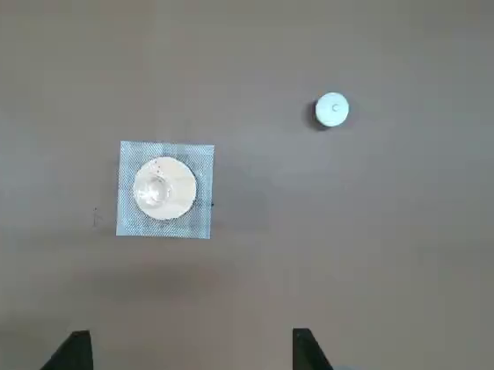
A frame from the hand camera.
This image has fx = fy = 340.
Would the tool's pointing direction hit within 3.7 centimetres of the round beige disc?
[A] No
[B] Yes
[A] No
